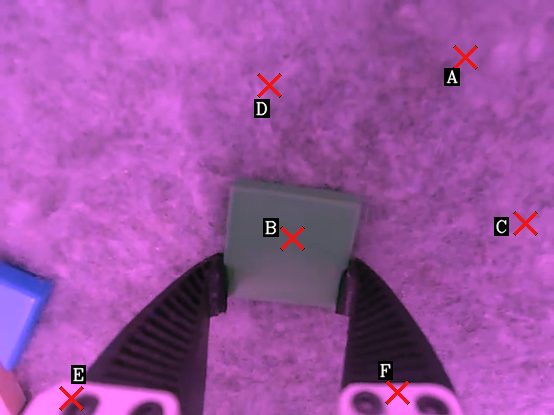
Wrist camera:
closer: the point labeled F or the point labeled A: the point labeled F
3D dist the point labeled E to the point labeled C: 13 centimetres
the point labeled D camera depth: 11 centimetres
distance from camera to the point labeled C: 12 centimetres
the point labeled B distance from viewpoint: 11 centimetres
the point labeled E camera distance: 7 centimetres
